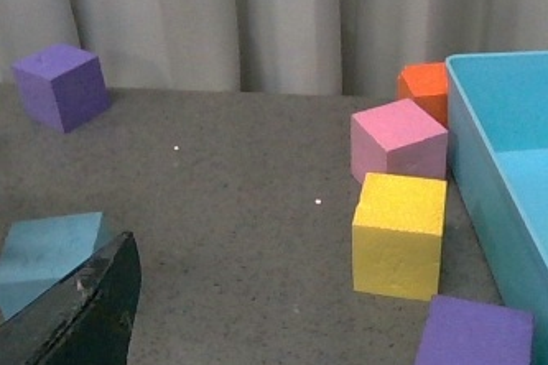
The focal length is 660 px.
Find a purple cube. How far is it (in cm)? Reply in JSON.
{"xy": [61, 83], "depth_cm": 62.2}
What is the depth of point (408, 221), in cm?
42.8
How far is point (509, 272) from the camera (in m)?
0.423
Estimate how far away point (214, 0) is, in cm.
66.6
